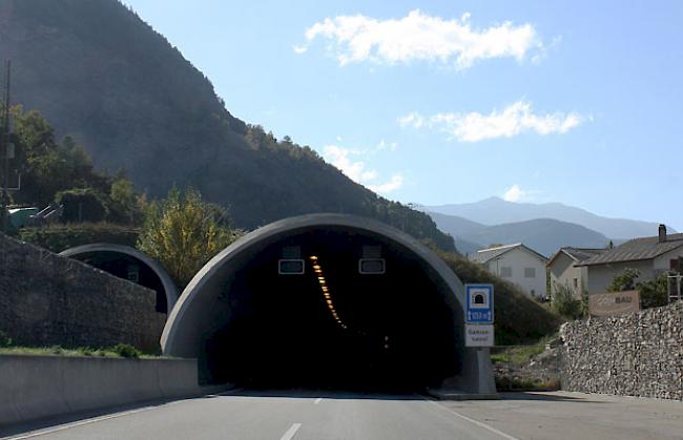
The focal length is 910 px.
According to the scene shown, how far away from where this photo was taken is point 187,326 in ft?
106

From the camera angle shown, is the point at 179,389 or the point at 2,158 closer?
the point at 179,389

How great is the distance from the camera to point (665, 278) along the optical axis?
58156 mm

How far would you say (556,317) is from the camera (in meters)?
60.9

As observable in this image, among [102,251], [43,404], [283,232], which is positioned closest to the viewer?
[43,404]

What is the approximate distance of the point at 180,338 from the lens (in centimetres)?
3166

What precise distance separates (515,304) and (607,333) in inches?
1139

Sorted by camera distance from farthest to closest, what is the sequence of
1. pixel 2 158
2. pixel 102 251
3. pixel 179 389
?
pixel 2 158 > pixel 102 251 > pixel 179 389

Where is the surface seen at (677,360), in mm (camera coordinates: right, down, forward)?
(9628, 4038, 25984)

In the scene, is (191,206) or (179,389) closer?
(179,389)

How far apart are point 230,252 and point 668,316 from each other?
15244mm

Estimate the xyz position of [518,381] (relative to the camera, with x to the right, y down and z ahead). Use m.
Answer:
(7.17, 6.55, 36.69)

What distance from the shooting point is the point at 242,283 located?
41.0m

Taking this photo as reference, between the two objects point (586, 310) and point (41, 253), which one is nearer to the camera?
point (41, 253)

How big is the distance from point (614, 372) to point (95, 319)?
758 inches

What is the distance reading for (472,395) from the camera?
30.0 m

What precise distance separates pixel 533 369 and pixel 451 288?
32.9 feet

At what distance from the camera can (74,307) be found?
33188 mm

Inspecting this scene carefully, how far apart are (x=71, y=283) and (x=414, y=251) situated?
12646mm

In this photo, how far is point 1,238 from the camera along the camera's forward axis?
2930 cm

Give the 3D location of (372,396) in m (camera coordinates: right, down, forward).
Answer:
(1.10, 6.28, 32.22)

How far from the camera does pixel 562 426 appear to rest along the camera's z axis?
1820 cm

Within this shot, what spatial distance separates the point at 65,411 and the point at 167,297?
128 feet
